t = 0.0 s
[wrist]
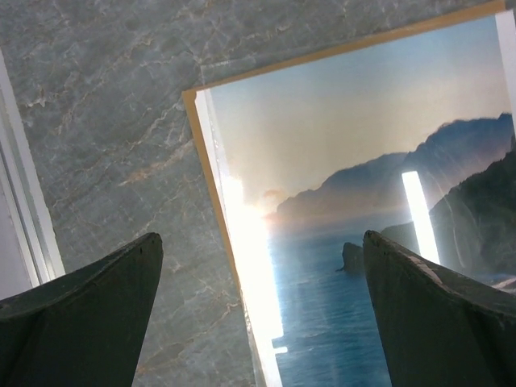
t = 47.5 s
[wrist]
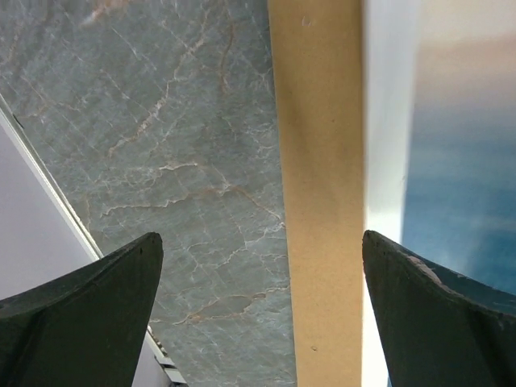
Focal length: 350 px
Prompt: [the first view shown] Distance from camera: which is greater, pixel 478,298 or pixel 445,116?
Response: pixel 445,116

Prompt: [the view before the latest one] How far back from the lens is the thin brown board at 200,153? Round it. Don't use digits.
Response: thirteen inches

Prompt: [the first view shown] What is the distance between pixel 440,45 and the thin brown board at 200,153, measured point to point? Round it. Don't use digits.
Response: ten inches

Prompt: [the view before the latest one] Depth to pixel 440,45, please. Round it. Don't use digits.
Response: twelve inches

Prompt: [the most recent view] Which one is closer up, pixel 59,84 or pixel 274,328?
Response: pixel 59,84

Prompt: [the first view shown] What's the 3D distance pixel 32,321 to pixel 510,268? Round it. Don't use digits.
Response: fifteen inches

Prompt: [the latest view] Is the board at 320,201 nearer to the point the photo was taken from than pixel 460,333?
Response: no

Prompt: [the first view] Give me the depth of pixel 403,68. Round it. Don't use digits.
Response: twelve inches

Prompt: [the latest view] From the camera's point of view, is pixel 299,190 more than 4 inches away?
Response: yes

